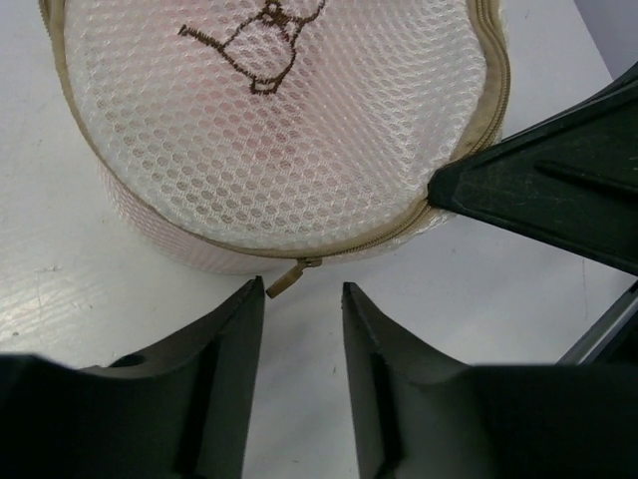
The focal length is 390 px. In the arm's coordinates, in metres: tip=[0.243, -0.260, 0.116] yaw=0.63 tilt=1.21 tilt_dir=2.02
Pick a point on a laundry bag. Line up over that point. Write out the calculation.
Laundry bag: at (264, 134)
Going straight down, the gripper lands at: (233, 313)
Gap right in the picture ≈ -0.026 m, after correcting for the viewing angle (in raw pixels, the point is right of the landing spot)
Gap up in the picture ≈ 0.045 m
Picture right, in the arm's axes = (cos(yaw), sin(yaw)) = (cos(0.63), sin(0.63)) = (0.808, 0.589)
Picture up, in the arm's axes = (-sin(yaw), cos(yaw)) = (-0.589, 0.808)
Move = gap right · picture right + gap up · picture up = -0.026 · (0.808, 0.589) + 0.045 · (-0.589, 0.808) = (-0.048, 0.021) m
New position = tip + move = (0.243, -0.260) + (-0.048, 0.021) = (0.195, -0.239) m
Distance to move = √((-0.048)² + 0.021²) = 0.052 m
Already lined up (within 0.02 m)? 0.052 ≥ 0.02, so no
